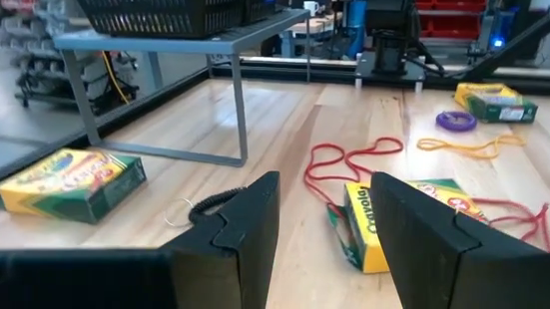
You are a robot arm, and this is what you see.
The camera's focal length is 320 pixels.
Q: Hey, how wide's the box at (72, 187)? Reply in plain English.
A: The estimated width of the box at (72, 187) is 107 mm.
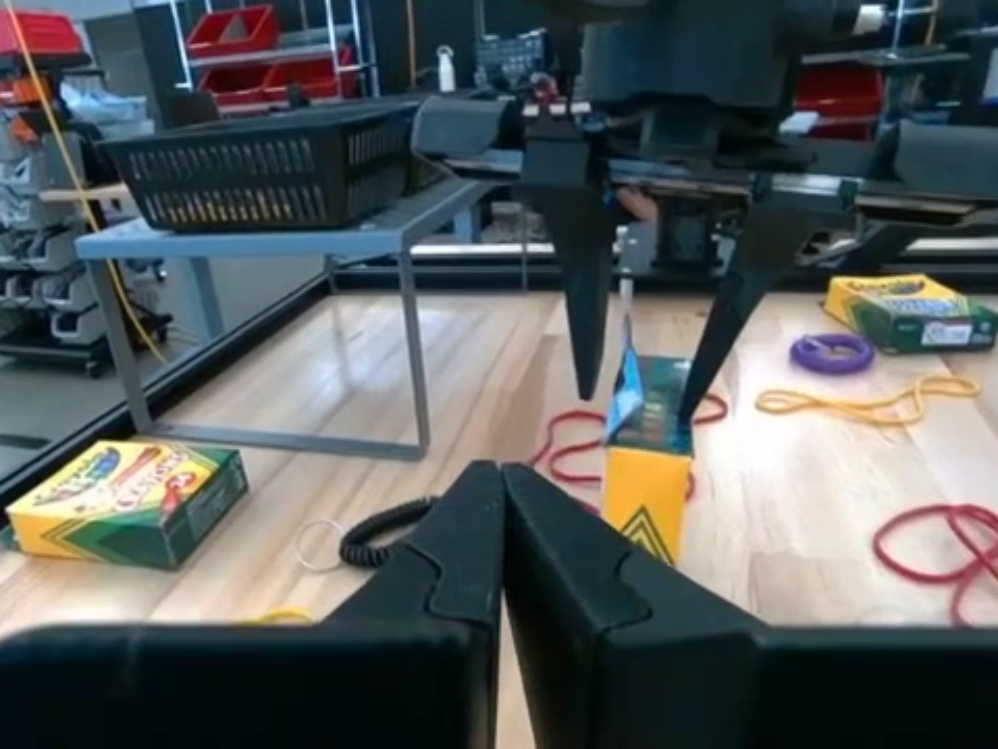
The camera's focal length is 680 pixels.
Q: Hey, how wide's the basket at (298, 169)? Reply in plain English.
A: The estimated width of the basket at (298, 169) is 58 mm.
